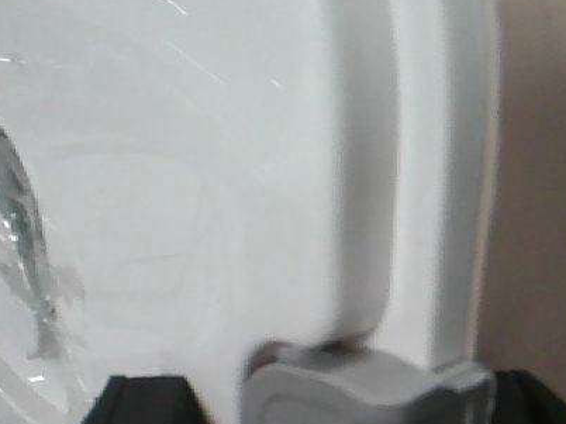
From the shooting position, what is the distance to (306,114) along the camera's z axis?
80 mm

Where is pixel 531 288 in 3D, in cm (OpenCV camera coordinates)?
(3.4, 1.0, 9.4)

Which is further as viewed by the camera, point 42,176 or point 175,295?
point 42,176

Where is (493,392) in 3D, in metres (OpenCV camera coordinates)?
(0.028, 0.024, 0.092)

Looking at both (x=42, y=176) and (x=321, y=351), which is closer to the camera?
(x=321, y=351)

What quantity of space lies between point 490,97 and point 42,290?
0.398 feet

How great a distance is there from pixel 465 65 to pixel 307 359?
0.041 meters

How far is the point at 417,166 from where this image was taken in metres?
0.080

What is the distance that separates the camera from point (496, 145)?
0.264 feet

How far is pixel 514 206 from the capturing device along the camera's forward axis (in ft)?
0.282

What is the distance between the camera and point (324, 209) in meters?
0.082

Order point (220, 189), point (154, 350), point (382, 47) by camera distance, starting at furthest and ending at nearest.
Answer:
point (154, 350), point (220, 189), point (382, 47)

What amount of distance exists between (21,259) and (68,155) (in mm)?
45

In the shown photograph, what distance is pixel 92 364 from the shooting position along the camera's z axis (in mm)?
156

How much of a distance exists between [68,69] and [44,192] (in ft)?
0.110

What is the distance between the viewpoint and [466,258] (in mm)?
84

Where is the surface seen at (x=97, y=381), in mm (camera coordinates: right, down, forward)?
(-41, 38, 157)

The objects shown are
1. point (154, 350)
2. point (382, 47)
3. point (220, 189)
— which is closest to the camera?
point (382, 47)

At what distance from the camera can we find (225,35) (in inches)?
3.43

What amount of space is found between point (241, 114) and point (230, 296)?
0.089 ft

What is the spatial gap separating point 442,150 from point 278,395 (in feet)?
0.123

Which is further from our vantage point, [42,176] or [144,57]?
[42,176]

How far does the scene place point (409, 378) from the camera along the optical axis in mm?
83
